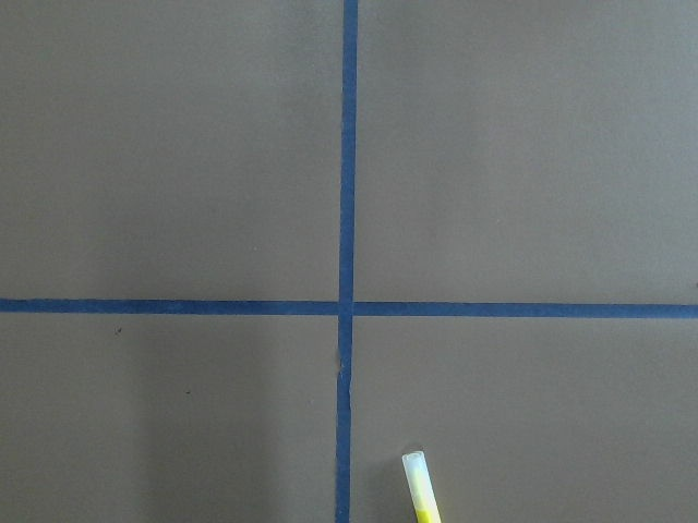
Q: Estimate the camera's range to the spot at pixel <192, 482>.
A: Roughly 35.1 cm
Q: How far back from the lens is the spot at pixel <581, 25>?
A: Roughly 37.2 cm
Q: Checking: how far is the spot at pixel <581, 25> from the spot at pixel <455, 340>?
A: Roughly 25.0 cm
Q: Does the spot at pixel <455, 340> sit beyond the 20 cm mark from the camera? True or false?
A: True
Q: Distance between the spot at pixel <389, 158> and the spot at pixel <192, 482> please
A: Roughly 26.7 cm
Q: Say whether the spot at pixel <153, 278> is located less than 50 cm from the camera that shot this. True or false?
A: True
